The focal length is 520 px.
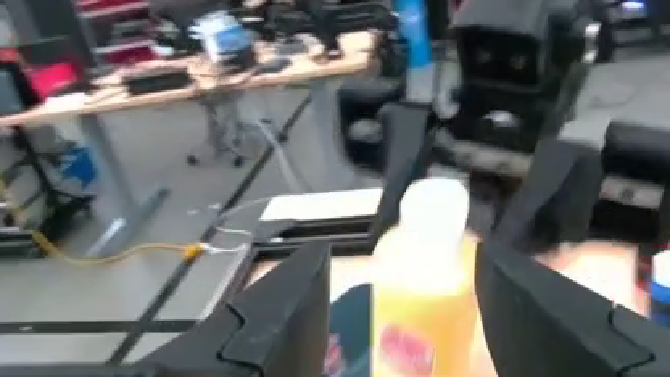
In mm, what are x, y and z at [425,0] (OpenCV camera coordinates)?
(763, -1572, 4291)

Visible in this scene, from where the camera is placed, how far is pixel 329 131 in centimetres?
262.6

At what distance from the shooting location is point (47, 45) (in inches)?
98.55

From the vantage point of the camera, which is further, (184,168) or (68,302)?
(184,168)

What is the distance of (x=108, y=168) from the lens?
2.829 m

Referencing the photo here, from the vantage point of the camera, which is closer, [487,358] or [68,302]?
[487,358]

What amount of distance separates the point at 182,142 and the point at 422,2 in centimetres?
219.6

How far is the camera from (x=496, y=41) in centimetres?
24.8

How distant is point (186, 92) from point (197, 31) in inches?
16.76

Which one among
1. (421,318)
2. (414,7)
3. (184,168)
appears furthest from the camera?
(414,7)

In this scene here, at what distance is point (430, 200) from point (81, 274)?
270.8 cm

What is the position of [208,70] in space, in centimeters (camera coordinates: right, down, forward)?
(-52.1, -49.0, 216.6)

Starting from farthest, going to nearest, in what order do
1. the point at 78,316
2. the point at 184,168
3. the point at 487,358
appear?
1. the point at 184,168
2. the point at 78,316
3. the point at 487,358

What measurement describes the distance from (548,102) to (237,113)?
11.214 ft

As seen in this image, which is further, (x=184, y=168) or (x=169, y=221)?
(x=184, y=168)

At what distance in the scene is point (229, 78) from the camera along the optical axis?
81.53 inches

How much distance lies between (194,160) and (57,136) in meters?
0.829

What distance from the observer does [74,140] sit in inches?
133.97

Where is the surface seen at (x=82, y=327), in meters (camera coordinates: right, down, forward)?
(-1.032, 0.570, 2.185)

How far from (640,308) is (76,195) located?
3108 millimetres

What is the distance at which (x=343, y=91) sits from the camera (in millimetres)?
306

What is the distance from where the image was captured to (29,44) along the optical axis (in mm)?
2482

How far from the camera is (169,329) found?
2068mm
